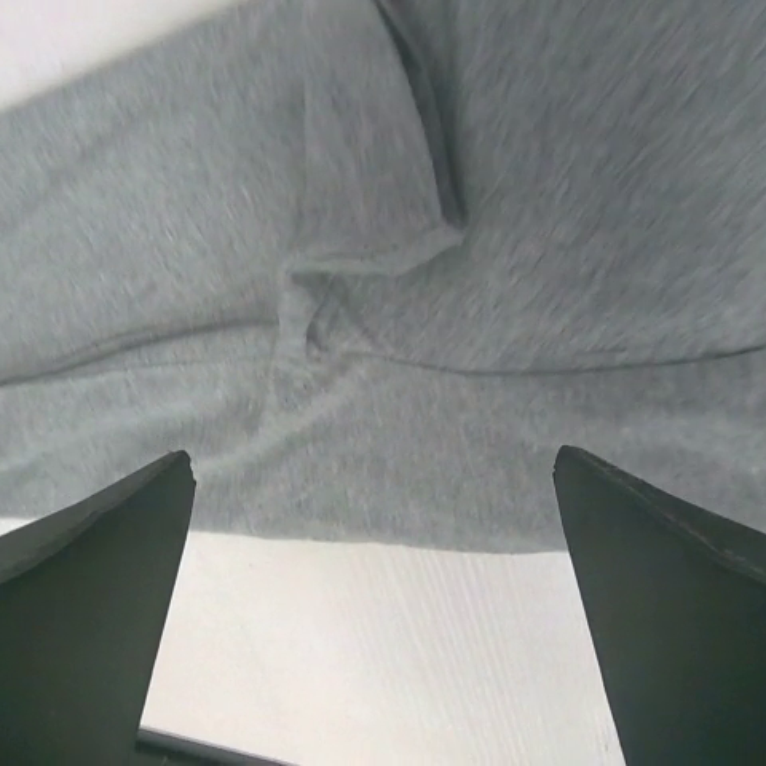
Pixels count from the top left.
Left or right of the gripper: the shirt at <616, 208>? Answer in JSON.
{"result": "right"}

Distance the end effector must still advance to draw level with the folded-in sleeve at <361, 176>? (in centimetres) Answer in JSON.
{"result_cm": 10}

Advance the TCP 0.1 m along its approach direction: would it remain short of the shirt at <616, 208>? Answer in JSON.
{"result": false}

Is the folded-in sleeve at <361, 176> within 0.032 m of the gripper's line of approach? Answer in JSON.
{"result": true}

